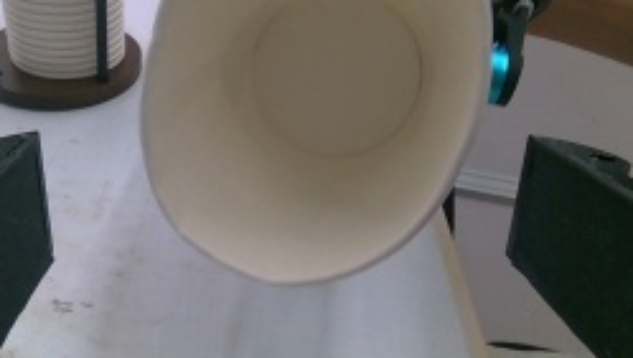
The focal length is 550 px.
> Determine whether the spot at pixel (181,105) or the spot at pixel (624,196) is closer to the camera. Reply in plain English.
The spot at pixel (624,196) is closer to the camera.
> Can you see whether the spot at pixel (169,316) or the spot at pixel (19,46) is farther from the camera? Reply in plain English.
Probably the spot at pixel (19,46).
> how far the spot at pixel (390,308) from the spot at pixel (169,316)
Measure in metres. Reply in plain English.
0.093 meters or so.
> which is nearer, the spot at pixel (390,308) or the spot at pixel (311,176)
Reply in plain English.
The spot at pixel (311,176) is closer.
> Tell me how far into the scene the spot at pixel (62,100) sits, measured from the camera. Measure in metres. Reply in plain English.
It's 0.301 meters away.
